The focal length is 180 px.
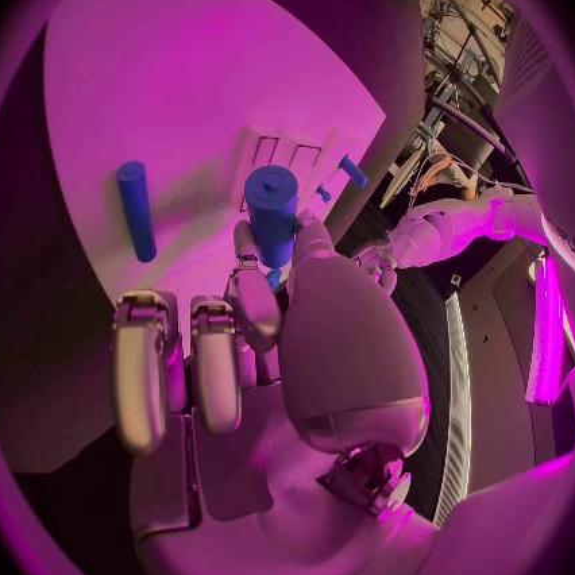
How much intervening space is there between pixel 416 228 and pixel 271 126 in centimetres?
36.7

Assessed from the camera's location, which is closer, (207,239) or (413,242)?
(207,239)

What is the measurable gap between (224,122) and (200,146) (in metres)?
0.019

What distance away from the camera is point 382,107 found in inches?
8.15

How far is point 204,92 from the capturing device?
66mm

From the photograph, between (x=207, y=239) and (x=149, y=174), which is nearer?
(x=149, y=174)

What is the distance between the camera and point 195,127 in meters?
0.077

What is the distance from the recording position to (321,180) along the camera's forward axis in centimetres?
22.0

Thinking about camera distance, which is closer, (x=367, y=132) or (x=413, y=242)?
(x=367, y=132)

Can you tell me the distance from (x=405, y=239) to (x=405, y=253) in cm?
2.3

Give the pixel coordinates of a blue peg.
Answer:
[271,209]

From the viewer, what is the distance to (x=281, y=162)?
128 millimetres

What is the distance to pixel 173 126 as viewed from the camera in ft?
0.221

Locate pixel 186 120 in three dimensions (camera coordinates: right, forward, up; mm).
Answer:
(-53, 71, 69)

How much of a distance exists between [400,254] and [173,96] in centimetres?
42.8

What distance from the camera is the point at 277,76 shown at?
8.6cm

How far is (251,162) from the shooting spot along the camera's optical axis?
11.2 cm

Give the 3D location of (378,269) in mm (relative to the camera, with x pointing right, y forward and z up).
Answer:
(222, 412, 34)
